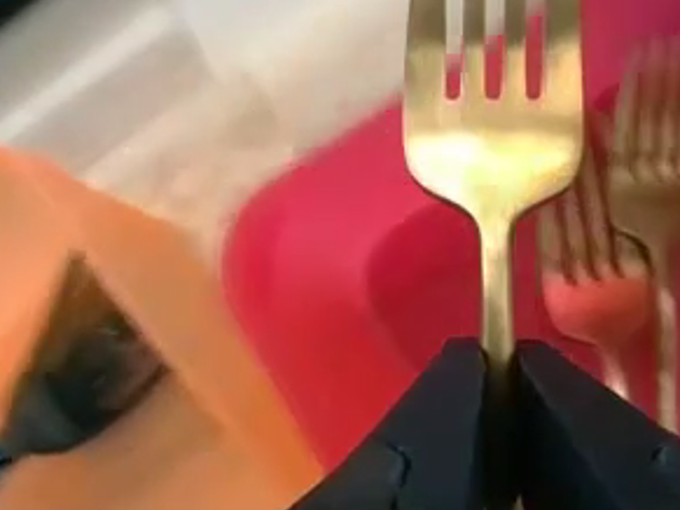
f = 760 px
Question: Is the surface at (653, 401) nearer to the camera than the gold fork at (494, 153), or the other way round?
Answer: gold fork at (494, 153)

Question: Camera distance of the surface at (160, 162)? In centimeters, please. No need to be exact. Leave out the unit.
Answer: 23

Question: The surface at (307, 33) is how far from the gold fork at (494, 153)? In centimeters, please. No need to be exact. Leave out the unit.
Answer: 12

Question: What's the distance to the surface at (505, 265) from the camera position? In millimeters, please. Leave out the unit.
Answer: 105

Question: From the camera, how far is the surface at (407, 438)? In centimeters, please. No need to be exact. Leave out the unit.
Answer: 7

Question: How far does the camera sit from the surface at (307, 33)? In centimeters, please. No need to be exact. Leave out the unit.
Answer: 22

